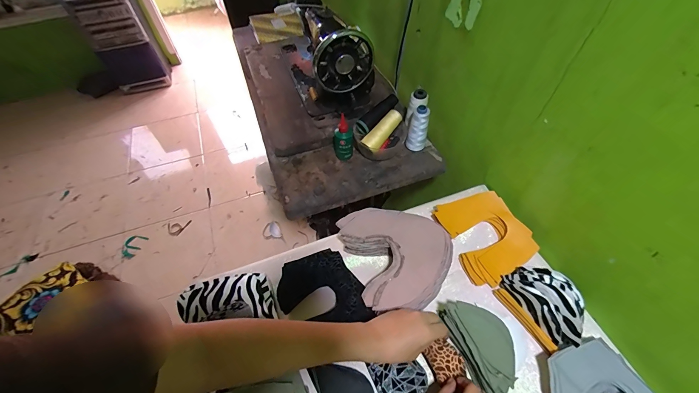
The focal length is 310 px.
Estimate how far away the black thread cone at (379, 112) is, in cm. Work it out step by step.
Endpoints: (355, 133), (395, 95)
Real size ≈ 12.9 cm
Apparent size = √((395 - 355)² + (133 - 95)²) = 55 px
Depth = focal length × real size / apparent size = 310 × 12.9 / 55 = 72.7 cm
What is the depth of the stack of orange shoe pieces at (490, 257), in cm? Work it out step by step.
Endpoints: (446, 203), (494, 287)
Real size ≈ 18.4 cm
Apparent size = √((494 - 446)² + (287 - 203)²) = 97 px
Depth = focal length × real size / apparent size = 310 × 18.4 / 97 = 58.8 cm
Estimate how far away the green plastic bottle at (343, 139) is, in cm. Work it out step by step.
Endpoints: (342, 112), (342, 161)
Real size ≈ 11.0 cm
Apparent size = 161 - 112 = 49 px
Depth = focal length × real size / apparent size = 310 × 11.0 / 49 = 69.6 cm
